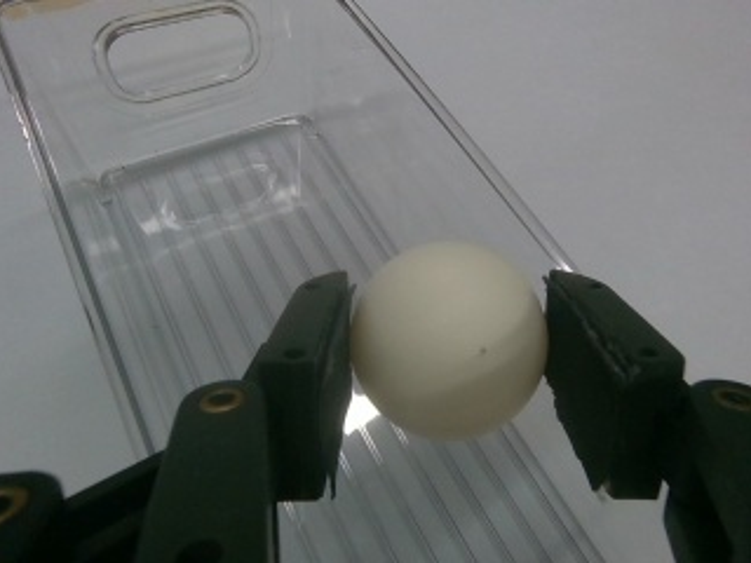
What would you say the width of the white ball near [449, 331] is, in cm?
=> 3.5
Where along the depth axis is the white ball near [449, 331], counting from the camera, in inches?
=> 3.3
